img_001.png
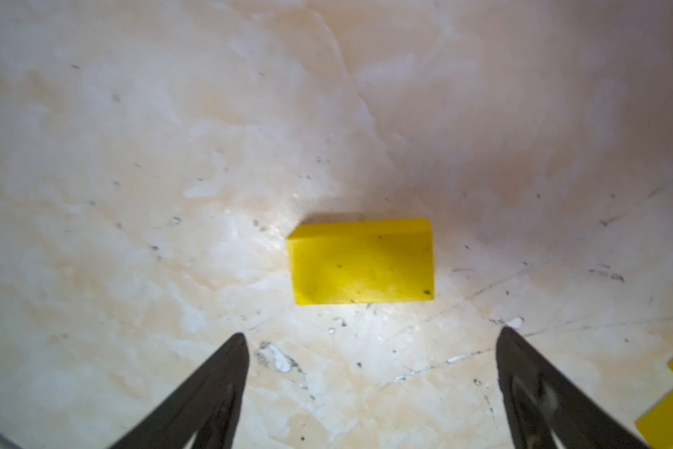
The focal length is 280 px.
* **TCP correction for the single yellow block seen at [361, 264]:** Left by 2 mm / up by 10 mm
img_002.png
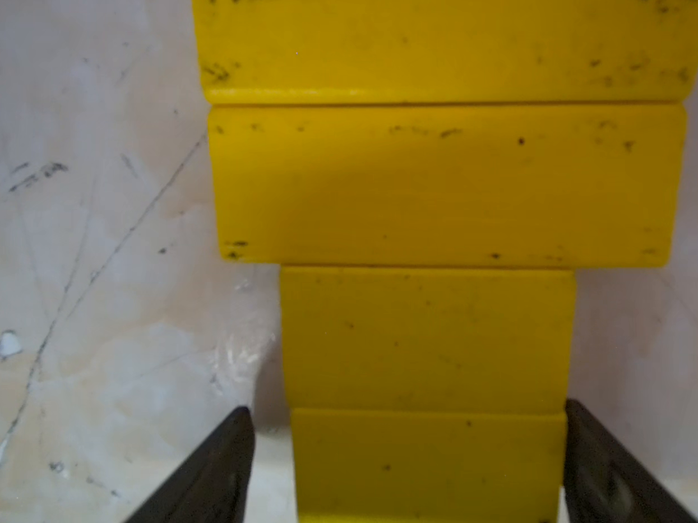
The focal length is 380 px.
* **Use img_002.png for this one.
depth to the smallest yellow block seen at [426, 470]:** 84 mm
